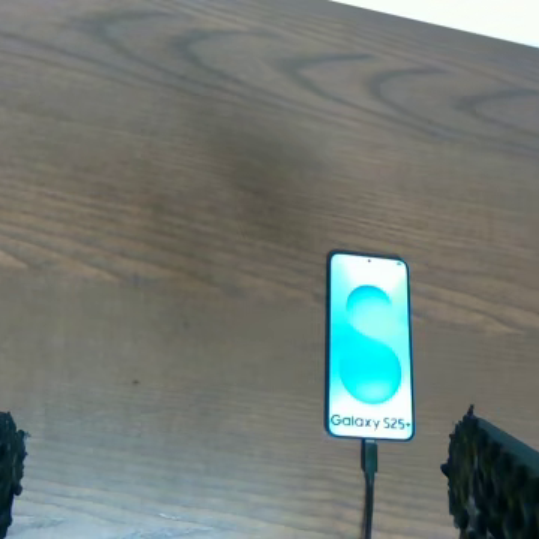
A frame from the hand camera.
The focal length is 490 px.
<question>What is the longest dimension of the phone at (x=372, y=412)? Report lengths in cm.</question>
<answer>That's around 15.6 centimeters.</answer>
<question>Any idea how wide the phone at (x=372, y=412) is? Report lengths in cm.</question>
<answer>That'd be about 7.4 centimeters.</answer>
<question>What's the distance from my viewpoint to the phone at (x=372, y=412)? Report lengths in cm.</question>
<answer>The camera is 39.9 centimeters from the phone at (x=372, y=412).</answer>
